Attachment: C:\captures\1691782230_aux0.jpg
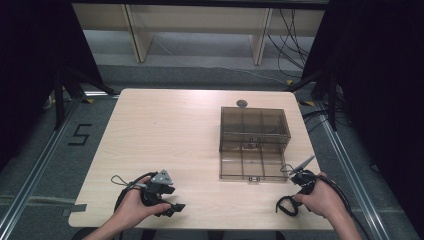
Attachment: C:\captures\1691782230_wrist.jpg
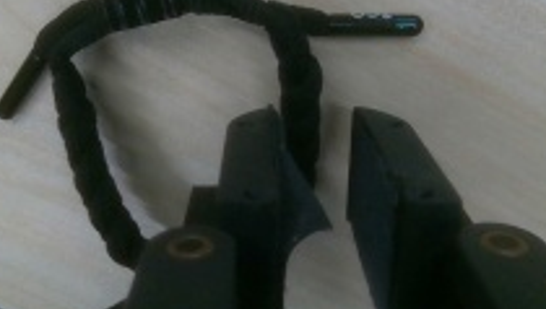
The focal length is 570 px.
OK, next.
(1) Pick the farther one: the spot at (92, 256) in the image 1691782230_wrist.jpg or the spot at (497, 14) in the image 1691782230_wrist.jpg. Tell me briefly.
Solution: the spot at (92, 256) in the image 1691782230_wrist.jpg
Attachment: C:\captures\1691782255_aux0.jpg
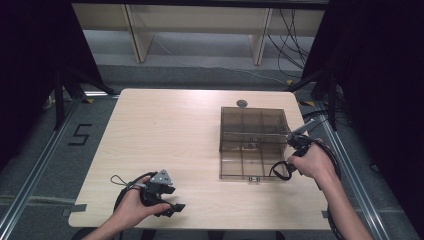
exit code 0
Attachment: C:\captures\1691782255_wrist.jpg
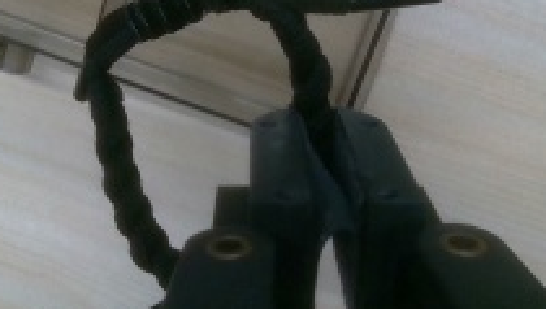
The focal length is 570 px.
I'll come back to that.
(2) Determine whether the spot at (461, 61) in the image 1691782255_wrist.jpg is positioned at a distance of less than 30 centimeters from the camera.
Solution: Yes
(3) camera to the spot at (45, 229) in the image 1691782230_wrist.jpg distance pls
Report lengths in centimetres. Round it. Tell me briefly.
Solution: That's 13 centimeters.
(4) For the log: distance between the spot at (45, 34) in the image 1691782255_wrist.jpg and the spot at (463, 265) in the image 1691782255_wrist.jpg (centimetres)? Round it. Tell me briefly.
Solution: Approximately 16 centimeters.
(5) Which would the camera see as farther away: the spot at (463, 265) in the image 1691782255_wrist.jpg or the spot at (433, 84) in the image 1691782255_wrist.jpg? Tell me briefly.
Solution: The spot at (433, 84) in the image 1691782255_wrist.jpg is more distant.
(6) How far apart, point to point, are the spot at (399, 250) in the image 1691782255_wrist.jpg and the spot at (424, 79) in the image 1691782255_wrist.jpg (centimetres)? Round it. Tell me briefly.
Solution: 11 centimeters
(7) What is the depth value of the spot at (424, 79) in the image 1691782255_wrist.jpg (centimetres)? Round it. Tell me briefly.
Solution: It's 17 centimeters away.
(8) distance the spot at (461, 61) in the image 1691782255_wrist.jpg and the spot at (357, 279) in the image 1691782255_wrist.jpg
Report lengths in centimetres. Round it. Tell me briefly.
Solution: That's roughly 11 centimeters.
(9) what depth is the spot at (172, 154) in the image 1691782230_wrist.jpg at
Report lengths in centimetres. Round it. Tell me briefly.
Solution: It's 13 centimeters away.
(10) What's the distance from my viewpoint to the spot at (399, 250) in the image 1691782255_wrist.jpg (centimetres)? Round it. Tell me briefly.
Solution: Its depth is about 8 centimeters.
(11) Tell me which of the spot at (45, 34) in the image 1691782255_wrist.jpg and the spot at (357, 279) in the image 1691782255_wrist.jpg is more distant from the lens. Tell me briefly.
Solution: Probably the spot at (45, 34) in the image 1691782255_wrist.jpg.
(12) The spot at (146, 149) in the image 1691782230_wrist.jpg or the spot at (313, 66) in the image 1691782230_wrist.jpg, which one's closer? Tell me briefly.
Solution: the spot at (313, 66) in the image 1691782230_wrist.jpg
